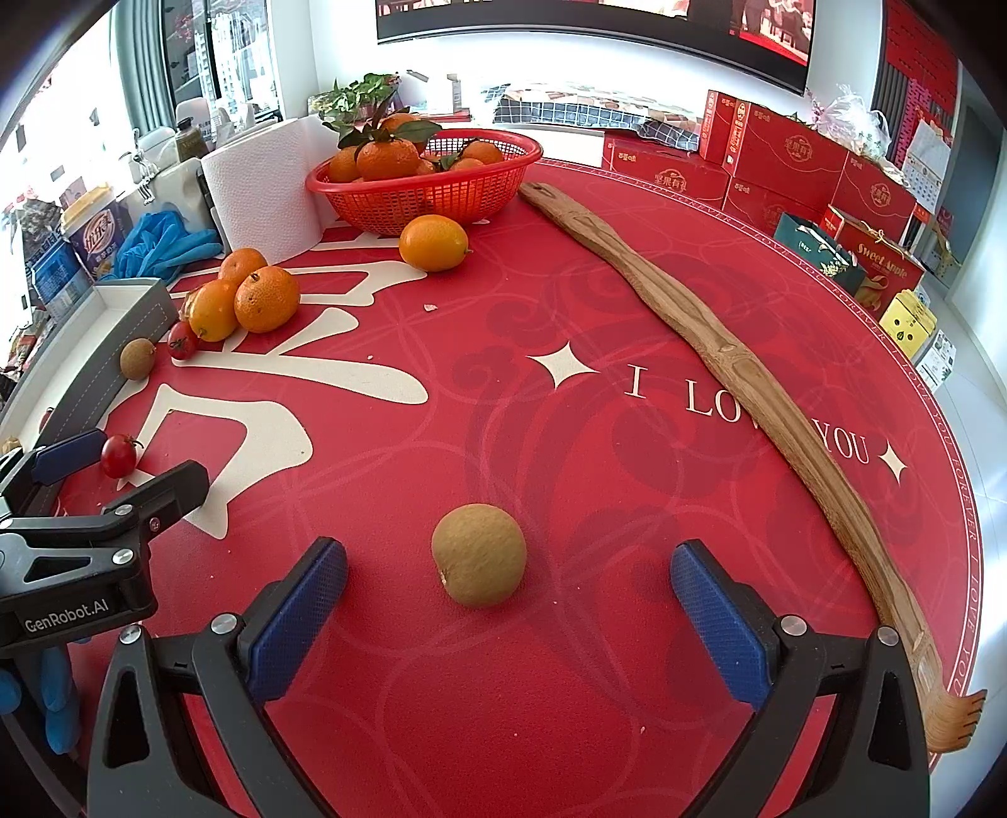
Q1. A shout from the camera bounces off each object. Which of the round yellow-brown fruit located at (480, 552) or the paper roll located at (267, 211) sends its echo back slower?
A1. The paper roll.

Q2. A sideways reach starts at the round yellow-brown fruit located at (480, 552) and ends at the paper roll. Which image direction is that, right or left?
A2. Left.

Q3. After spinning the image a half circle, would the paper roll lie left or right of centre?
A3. Right.

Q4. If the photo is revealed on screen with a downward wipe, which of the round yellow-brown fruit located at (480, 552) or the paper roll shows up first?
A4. The paper roll.

